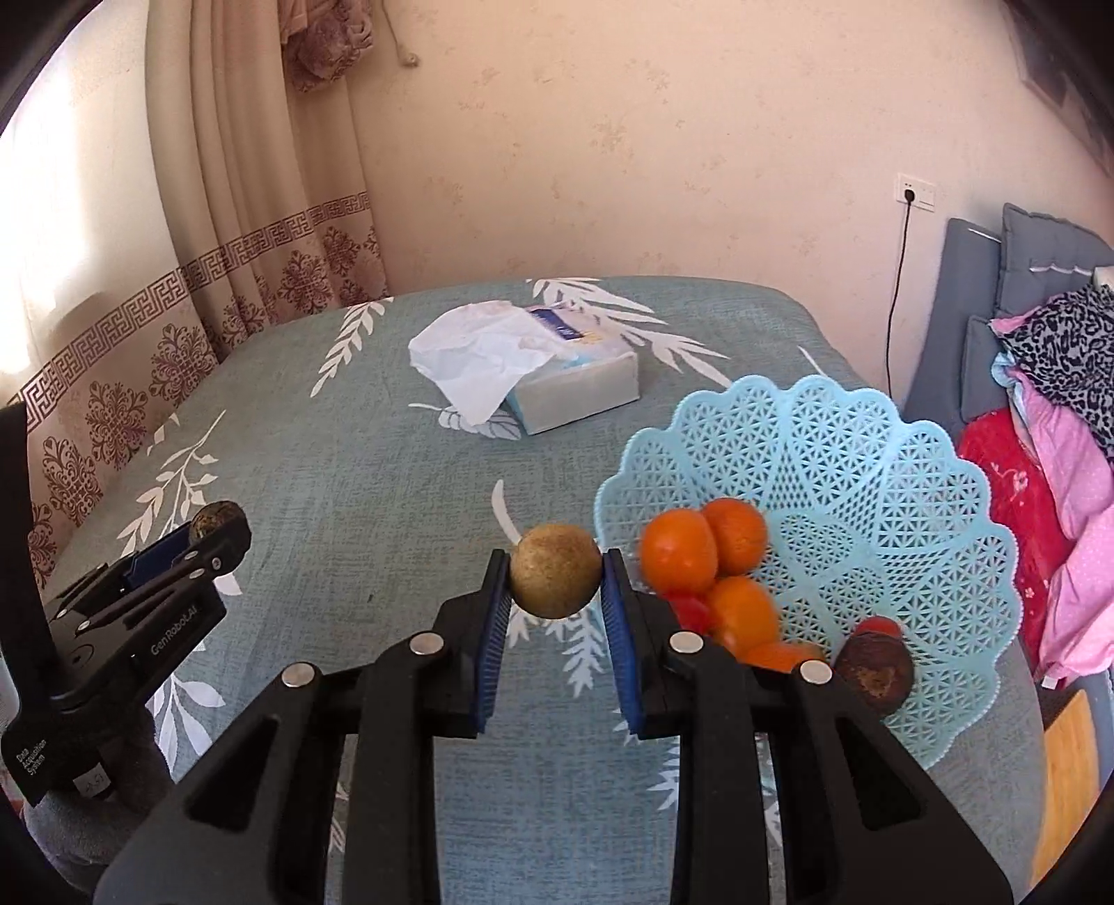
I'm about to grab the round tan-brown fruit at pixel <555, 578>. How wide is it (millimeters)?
25
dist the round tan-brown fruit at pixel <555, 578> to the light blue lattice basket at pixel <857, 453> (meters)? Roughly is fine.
0.21
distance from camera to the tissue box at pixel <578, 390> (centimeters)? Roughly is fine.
29
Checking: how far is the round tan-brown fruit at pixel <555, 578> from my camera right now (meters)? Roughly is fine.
0.11
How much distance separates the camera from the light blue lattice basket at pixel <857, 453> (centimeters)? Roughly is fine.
21
